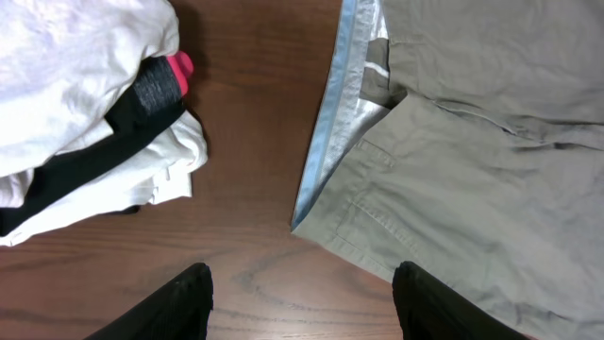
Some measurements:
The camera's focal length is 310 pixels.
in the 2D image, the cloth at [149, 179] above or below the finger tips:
above
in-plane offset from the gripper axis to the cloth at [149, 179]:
6.0 inches to the left, 2.7 inches down
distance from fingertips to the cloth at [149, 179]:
10.2 inches
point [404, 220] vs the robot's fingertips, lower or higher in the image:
higher
